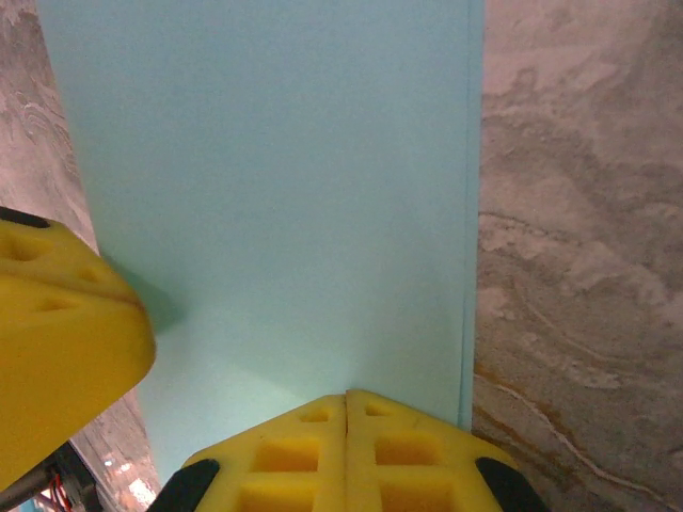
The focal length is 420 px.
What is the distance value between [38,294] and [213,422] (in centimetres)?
9.2

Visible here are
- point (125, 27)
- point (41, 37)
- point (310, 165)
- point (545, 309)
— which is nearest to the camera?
point (545, 309)

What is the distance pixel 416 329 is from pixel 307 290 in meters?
0.028

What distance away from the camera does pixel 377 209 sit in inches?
2.93

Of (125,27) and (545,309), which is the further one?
(125,27)

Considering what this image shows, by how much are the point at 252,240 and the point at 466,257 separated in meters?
0.054

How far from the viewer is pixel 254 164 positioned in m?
0.092

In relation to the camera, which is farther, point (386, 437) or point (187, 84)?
point (187, 84)

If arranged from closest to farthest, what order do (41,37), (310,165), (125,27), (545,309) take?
(545,309), (310,165), (125,27), (41,37)

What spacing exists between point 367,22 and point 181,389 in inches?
5.64

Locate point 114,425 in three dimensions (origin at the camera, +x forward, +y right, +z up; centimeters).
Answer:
(24.4, -13.5, -10.0)

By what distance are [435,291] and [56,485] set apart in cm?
47.8

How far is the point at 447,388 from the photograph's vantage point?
0.246ft

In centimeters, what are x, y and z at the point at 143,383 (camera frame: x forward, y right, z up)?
(18.6, -9.0, -5.7)

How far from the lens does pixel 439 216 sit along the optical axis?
67 millimetres

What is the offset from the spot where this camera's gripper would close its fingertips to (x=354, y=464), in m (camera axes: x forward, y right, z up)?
(-0.031, 0.001, 0.004)

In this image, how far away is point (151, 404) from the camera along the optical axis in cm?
18.8

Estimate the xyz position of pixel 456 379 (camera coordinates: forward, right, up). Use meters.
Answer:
(0.073, 0.020, -0.022)

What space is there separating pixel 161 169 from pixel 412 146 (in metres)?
0.086

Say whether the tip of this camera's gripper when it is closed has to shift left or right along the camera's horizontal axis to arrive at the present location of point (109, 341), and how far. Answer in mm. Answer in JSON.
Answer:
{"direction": "left", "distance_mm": 43}

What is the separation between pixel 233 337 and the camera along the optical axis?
12.0 centimetres

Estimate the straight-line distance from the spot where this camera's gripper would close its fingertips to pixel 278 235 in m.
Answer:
0.043

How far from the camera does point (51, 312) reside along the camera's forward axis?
0.227ft

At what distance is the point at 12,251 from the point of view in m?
0.084

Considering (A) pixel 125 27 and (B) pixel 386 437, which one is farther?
(A) pixel 125 27

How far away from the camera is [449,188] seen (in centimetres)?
6.5

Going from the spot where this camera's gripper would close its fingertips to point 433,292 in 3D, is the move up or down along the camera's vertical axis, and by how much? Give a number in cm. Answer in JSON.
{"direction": "up", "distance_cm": 2.9}
